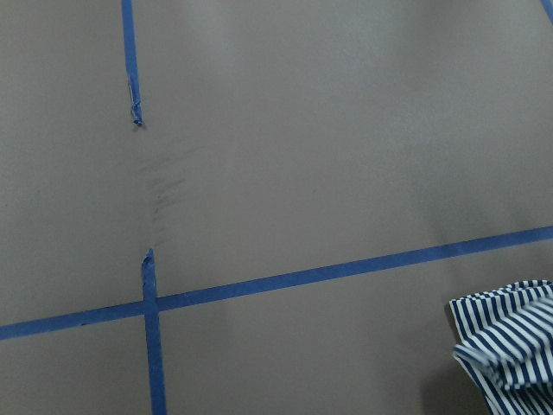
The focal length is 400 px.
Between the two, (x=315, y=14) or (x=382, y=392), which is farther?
(x=315, y=14)

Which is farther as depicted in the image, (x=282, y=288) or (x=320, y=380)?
(x=282, y=288)

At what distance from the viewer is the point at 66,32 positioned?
37.2 centimetres

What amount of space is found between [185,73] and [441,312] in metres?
0.289

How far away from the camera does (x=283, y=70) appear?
35.9 cm

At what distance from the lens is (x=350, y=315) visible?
29.1cm

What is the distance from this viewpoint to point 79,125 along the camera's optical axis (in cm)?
34.0

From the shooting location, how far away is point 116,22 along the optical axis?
1.234 feet

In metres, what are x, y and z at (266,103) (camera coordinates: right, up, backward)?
(-0.009, 0.092, -0.348)

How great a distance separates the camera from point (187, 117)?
34.3cm

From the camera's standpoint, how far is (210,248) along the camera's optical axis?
0.307 meters

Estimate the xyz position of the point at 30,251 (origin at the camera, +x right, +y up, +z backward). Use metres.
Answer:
(-0.188, -0.031, -0.306)

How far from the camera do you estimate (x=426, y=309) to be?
292mm

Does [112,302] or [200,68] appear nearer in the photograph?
[112,302]

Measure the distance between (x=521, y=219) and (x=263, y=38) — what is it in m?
0.268

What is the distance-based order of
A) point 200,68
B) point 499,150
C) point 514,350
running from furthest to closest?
1. point 200,68
2. point 499,150
3. point 514,350

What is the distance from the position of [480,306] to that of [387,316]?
66mm

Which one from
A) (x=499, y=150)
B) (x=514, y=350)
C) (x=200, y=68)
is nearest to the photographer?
(x=514, y=350)

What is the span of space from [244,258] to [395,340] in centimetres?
12.3

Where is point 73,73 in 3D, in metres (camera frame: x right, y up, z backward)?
(-0.182, 0.121, -0.358)

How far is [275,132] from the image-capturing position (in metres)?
0.339

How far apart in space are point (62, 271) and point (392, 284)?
0.246 metres

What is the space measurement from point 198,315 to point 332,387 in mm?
106
